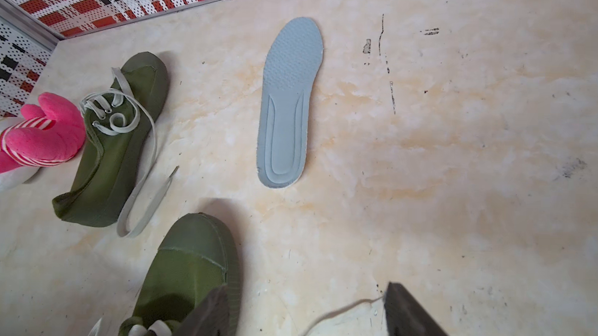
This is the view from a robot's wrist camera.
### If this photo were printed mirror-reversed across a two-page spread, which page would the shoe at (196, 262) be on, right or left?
Right.

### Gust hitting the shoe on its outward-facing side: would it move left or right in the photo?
Right.

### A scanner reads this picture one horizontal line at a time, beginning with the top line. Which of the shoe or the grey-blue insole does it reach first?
The grey-blue insole.

